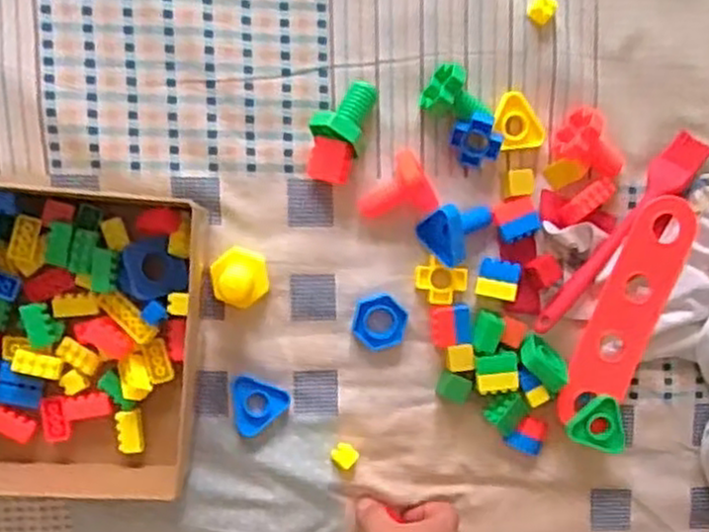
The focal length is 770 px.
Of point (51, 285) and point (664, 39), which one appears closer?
point (51, 285)

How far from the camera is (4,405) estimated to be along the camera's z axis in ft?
1.86

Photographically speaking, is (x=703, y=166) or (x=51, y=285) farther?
(x=703, y=166)

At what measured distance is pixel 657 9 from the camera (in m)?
0.63

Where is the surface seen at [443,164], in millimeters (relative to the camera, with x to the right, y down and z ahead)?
(72, -81, 619)

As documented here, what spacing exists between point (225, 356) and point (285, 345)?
1.87 inches

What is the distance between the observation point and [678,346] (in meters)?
0.62

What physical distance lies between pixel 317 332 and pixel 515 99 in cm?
24.3

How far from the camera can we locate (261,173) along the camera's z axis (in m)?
0.60

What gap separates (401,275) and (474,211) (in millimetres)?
77

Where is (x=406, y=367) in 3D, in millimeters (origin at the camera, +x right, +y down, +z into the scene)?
(43, 83, 619)

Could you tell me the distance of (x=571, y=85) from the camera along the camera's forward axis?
2.029 ft

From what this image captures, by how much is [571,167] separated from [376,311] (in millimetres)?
195

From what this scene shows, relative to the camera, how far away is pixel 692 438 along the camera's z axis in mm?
633

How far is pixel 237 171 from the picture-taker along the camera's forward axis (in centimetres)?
60.0

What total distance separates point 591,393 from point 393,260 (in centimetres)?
19.5

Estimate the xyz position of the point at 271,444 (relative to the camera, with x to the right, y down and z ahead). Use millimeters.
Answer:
(-67, 143, 607)

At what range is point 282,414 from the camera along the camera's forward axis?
2.005 feet

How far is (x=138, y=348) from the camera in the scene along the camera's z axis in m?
0.57

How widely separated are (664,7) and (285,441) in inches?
18.30
